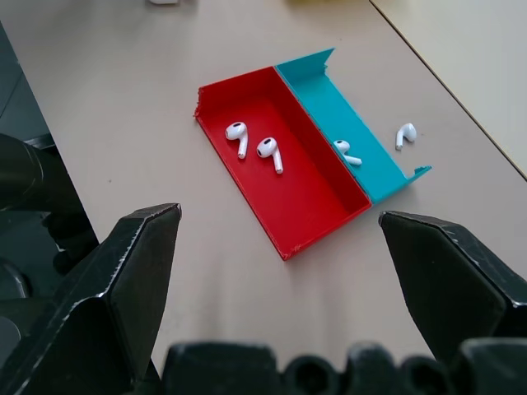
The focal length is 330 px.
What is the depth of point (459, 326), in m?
0.067
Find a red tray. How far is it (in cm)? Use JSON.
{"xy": [318, 210], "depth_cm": 26.5}
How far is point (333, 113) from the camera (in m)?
0.316
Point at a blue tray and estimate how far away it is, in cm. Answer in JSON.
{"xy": [330, 99], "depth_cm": 32.3}
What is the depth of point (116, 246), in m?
0.067
